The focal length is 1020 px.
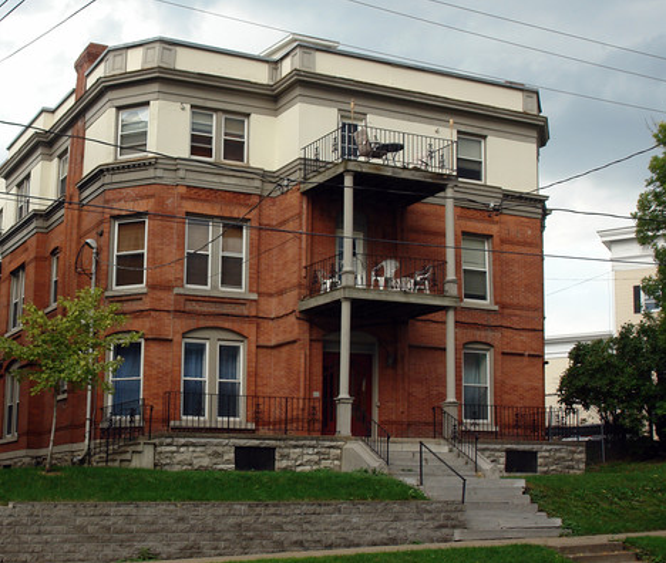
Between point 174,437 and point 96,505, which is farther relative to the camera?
point 174,437

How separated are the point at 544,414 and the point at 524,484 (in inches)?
263

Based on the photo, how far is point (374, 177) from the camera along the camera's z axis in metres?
25.8

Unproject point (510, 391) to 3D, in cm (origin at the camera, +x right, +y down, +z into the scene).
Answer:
(500, 311, 2894)

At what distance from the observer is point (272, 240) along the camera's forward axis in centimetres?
2754

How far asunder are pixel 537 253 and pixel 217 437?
33.0 ft

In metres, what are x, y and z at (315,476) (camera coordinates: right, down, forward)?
(-0.37, 4.03, 20.99)

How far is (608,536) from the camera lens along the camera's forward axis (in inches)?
776

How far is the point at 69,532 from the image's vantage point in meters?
16.6

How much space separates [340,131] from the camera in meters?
27.5

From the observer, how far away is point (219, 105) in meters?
27.6

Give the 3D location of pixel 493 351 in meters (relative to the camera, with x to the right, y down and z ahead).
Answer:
(4.50, 1.98, 28.85)

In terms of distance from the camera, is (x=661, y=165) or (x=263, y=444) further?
(x=661, y=165)

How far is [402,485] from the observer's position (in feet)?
68.6

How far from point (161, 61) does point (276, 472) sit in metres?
11.8

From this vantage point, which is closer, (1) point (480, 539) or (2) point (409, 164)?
(1) point (480, 539)

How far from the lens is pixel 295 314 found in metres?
26.2

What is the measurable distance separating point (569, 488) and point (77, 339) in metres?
11.2

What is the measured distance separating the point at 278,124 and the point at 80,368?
10.6 m

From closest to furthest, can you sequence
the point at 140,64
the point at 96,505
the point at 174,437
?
the point at 96,505, the point at 174,437, the point at 140,64

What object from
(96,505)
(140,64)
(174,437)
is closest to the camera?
(96,505)

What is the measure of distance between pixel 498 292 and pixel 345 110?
6783 millimetres

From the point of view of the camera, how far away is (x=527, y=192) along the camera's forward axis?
3011 centimetres
